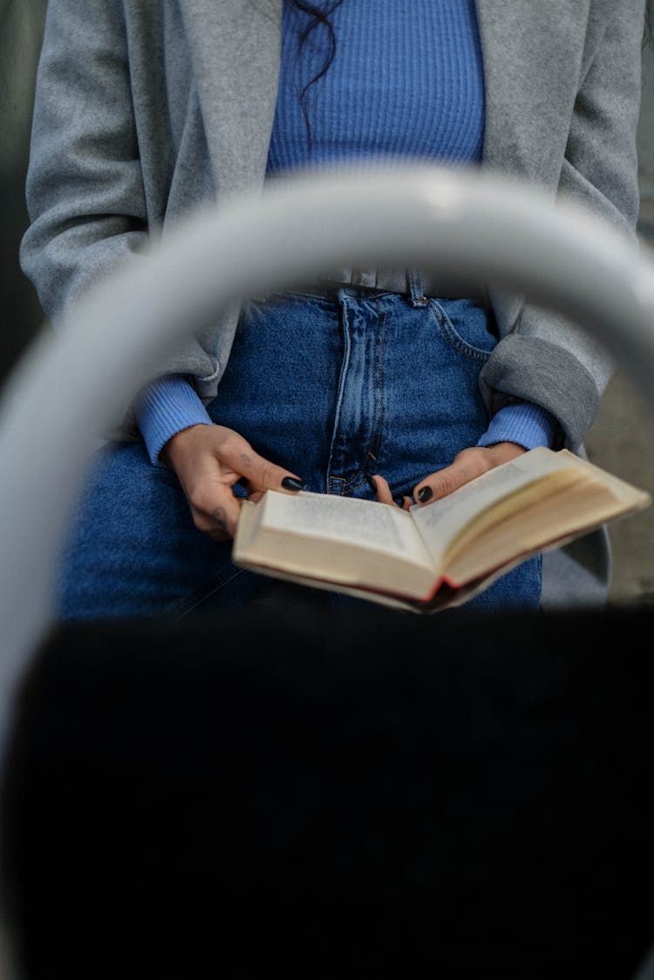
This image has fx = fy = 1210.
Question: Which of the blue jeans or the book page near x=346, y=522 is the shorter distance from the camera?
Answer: The book page.

